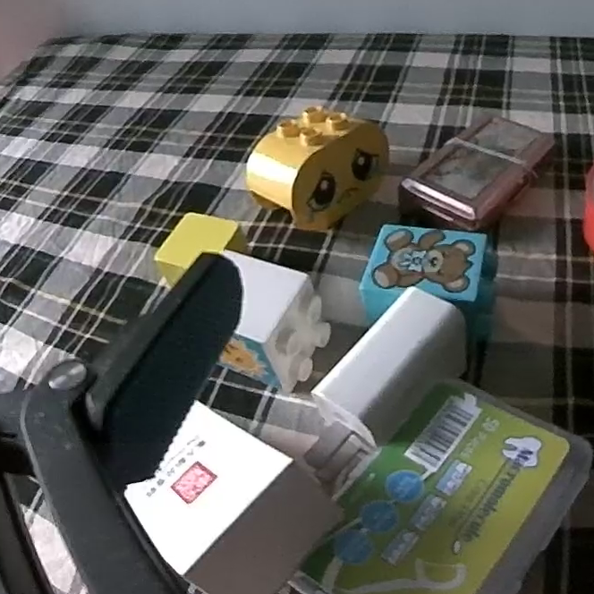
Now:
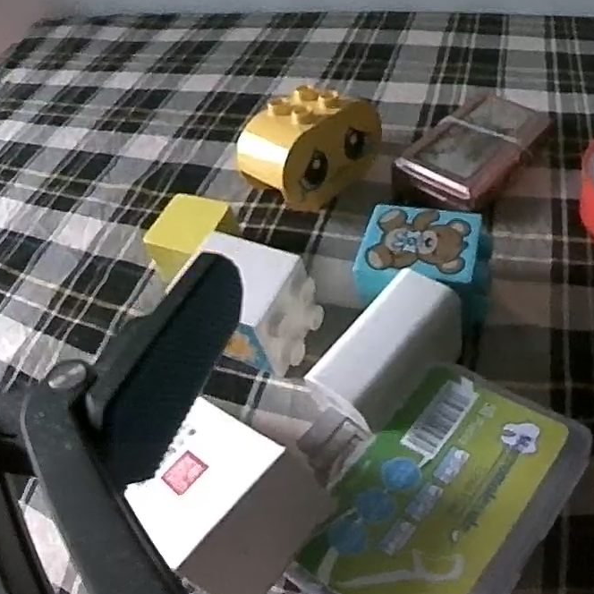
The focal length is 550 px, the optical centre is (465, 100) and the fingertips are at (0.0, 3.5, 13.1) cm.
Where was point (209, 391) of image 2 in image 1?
[217, 403]
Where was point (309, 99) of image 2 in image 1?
[318, 121]
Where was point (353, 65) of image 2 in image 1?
[361, 87]
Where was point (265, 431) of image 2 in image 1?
[273, 444]
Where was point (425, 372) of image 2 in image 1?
[429, 388]
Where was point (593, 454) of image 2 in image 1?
out of view
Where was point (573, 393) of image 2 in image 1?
[575, 408]
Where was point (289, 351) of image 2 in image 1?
[297, 367]
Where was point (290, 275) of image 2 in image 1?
[298, 292]
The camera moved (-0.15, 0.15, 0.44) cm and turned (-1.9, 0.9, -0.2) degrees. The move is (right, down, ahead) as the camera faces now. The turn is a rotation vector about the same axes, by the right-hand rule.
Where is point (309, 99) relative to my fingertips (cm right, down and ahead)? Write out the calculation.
In image 1: (318, 121)
Lens distortion: small
Without the rotation = (318, 121) rotated by (1.9, -0.9, 0.2) degrees = (309, 102)
Disparity in y = 102 - 99 = 3 px, too small to triangulate
Estimated depth ≈ 23.8 cm
Right of the camera ≈ -6.9 cm
Down from the camera ≈ 0.0 cm
Offset = (right, down, depth) - fingertips = (-6.9, 0.0, 23.8) - (0.0, 3.5, 13.1) = (-6.9, -3.5, 10.7) cm
Between the fingers? no
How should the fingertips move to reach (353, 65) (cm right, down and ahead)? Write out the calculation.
In image 1: (361, 87)
Lens distortion: small
Without the rotation = (361, 87) rotated by (1.9, -0.9, 0.2) degrees = (352, 68)
Disparity in y = 68 - 65 = 3 px, too small to triangulate
Estimated depth ≈ 34.7 cm
Right of the camera = (x - centre x) · depth / focal length = (353 - 465) · 34.7 / 550 = -7.1 cm
Down from the camera = (y - centre y) · depth / focal length = (65 - 100) · 34.7 / 550 = -2.2 cm
Offset = (right, down, depth) - fingertips = (-7.1, -2.2, 34.7) - (0.0, 3.5, 13.1) = (-7.1, -5.7, 21.6) cm
Between the fingers? no
